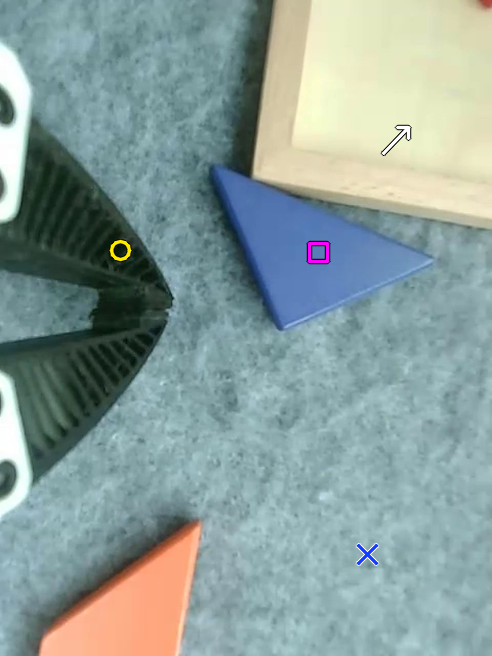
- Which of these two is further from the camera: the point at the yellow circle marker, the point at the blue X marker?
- the point at the blue X marker
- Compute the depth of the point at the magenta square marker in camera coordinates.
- 12.4cm
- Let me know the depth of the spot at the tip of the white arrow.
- 13.3cm
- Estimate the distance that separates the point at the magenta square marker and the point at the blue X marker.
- 8.8cm
